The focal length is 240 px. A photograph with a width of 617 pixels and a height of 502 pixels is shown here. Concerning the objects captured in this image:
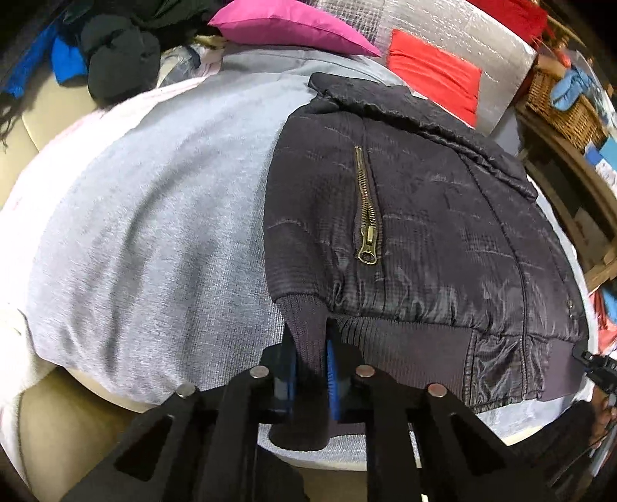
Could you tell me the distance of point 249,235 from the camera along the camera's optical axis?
0.480 feet

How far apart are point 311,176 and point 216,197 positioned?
0.075 m

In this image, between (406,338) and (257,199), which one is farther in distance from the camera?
(257,199)

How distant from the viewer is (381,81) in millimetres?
450

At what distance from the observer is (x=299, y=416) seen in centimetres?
9.0

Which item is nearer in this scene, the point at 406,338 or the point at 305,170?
the point at 406,338

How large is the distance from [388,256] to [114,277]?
0.602ft

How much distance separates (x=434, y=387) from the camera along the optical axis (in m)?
0.065

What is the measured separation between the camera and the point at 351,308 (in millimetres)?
132

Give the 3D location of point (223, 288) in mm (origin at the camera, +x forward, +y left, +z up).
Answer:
(129, 48, -13)

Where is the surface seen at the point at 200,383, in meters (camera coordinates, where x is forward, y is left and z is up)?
(0.108, 0.058, -0.064)

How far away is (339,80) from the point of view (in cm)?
29.2

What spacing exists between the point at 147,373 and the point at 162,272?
2.44 inches

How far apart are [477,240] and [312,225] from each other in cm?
15.7

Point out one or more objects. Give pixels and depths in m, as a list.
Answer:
- dark puffy jacket (405, 216): 0.173 m

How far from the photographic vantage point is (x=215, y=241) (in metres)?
0.140

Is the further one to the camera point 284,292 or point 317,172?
point 317,172

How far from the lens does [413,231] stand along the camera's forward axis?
6.42 inches
